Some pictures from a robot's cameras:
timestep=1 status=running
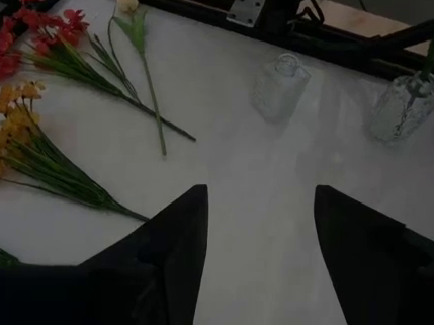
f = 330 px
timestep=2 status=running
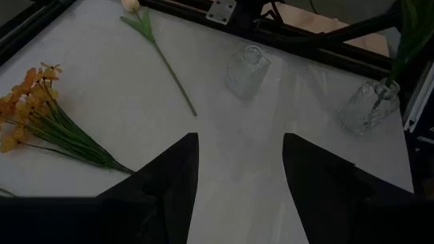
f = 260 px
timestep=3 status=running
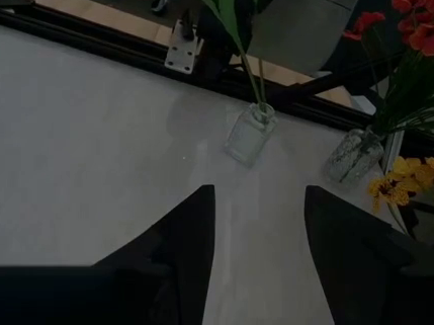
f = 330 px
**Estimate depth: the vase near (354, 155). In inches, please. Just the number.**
20.4

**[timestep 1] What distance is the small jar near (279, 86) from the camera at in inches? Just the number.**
16.9

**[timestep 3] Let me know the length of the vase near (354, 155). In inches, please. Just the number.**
3.9

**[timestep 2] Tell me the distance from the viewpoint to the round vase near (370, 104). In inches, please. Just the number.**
16.9

